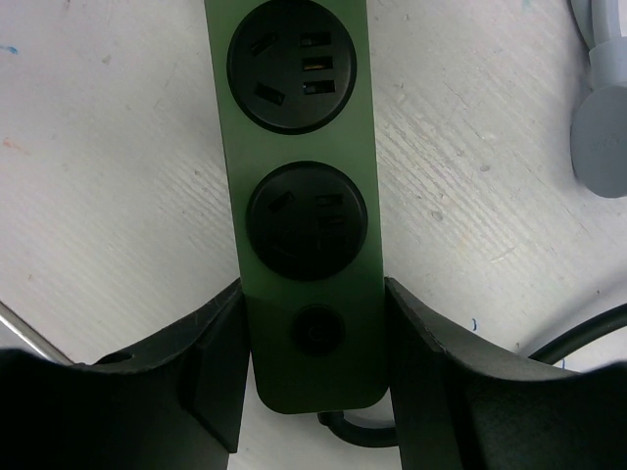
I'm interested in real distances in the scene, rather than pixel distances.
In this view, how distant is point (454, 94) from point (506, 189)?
4.1 cm

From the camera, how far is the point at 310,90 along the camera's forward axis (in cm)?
11.1

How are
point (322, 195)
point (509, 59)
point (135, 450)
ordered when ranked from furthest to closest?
point (509, 59)
point (322, 195)
point (135, 450)

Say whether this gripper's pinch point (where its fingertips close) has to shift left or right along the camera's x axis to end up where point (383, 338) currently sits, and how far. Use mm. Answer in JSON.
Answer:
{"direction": "right", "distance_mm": 22}

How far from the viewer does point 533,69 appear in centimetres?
13.9

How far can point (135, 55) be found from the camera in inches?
5.67

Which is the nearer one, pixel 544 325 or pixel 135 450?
pixel 135 450

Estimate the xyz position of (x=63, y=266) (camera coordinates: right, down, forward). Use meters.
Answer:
(-0.106, 0.011, 0.156)

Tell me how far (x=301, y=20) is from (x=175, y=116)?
0.213 ft

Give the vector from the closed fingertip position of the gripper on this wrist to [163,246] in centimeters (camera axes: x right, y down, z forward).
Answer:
(-6.2, -1.6, 0.4)

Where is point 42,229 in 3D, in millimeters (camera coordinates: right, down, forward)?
(-113, -5, 154)

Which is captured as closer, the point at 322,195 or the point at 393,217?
the point at 322,195

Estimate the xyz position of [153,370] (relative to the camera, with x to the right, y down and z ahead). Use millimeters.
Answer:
(-27, 21, 61)

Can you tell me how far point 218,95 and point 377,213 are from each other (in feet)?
0.20

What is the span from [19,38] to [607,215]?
23.4 centimetres

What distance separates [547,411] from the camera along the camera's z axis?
0.05 meters

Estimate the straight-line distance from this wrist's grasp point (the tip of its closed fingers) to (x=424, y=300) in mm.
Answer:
43

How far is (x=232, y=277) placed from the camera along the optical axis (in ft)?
0.51

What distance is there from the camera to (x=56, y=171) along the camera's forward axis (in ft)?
0.50

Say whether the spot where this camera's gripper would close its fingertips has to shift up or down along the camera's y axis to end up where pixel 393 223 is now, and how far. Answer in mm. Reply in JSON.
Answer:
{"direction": "up", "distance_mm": 25}

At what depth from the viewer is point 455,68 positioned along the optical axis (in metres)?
0.14

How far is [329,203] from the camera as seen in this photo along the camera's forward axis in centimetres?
11.6

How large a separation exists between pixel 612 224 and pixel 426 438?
11.7 centimetres

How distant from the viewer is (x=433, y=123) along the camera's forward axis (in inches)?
5.64

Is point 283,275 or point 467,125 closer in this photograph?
point 283,275

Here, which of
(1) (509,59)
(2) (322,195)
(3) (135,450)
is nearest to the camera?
(3) (135,450)

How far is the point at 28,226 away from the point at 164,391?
0.13 metres
